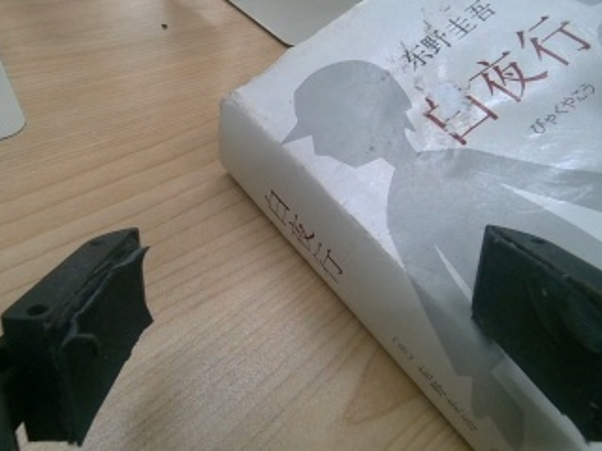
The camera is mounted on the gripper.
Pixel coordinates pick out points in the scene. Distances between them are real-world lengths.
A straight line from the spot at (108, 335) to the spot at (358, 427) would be 0.083 meters long.
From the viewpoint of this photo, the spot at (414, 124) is 0.134 meters away.
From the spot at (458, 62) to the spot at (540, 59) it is 0.025 meters.
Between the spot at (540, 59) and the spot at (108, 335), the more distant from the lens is the spot at (540, 59).
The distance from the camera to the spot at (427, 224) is 0.121 meters.
